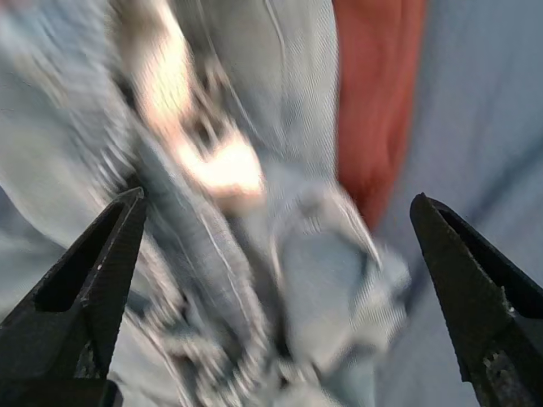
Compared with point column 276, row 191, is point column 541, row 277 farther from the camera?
yes
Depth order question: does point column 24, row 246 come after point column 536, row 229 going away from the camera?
yes
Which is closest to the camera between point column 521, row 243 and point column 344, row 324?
point column 344, row 324
